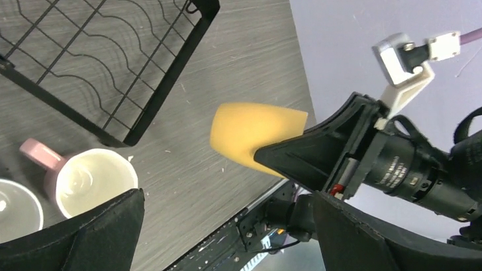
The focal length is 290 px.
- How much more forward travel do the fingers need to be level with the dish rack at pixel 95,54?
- 0.269 metres
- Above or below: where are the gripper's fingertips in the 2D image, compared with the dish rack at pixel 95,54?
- below
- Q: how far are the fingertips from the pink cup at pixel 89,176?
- 0.238 metres
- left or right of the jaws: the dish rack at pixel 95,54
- left
